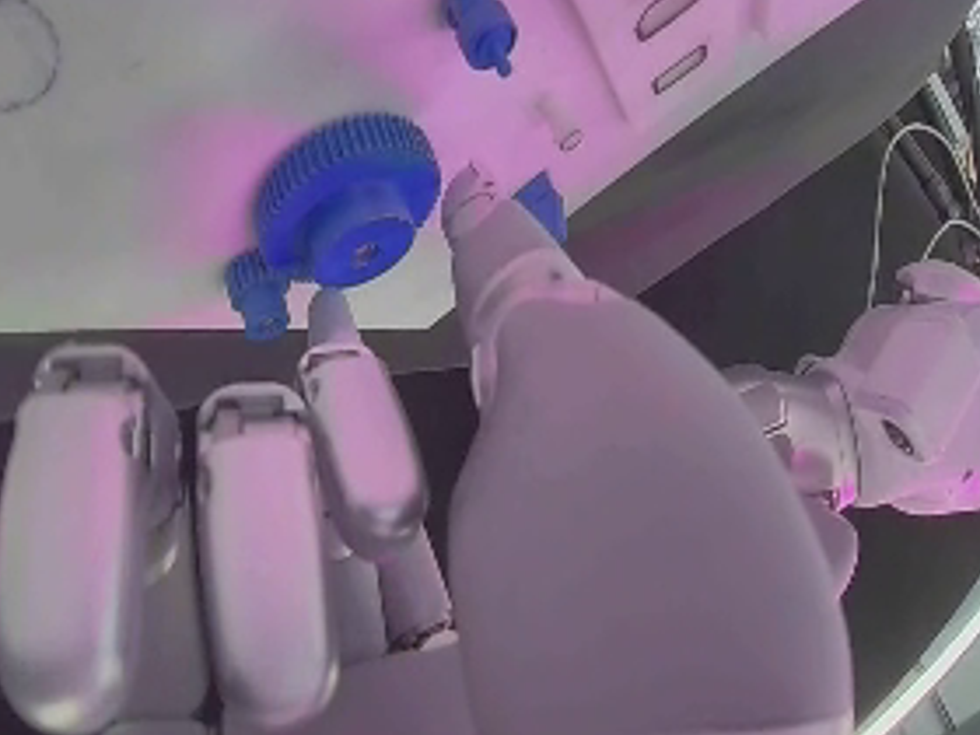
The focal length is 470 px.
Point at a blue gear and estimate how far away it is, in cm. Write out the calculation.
Location: (351, 194)
Endpoints: (276, 273), (417, 131)
Size in the image = sqrt((417 - 276)^2 + (273 - 131)^2) = 200 px
Physical size ≈ 5.7 cm
Distance from the camera = focal length * physical size / size in the image = 470 * 5.7 / 200 = 13.4 cm
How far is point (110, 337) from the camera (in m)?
0.142
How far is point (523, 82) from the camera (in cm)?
14.5
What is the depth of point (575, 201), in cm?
25.3
